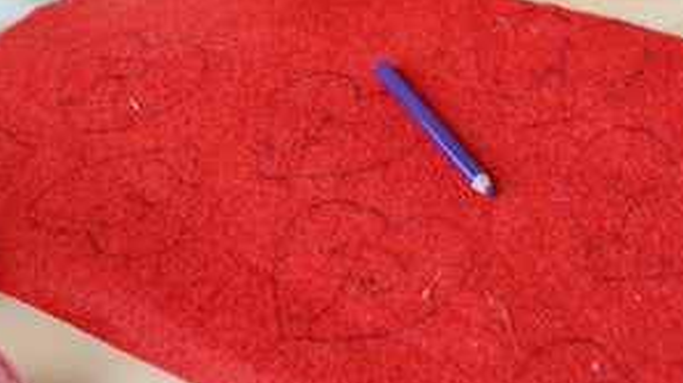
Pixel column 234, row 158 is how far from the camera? Roughly 0.492 metres.
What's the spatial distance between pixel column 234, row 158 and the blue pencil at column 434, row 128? Around 0.071 metres, point to point.
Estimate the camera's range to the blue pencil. Around 0.477 metres.
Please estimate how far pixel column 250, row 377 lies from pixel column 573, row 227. Somewhere around 0.113 metres.
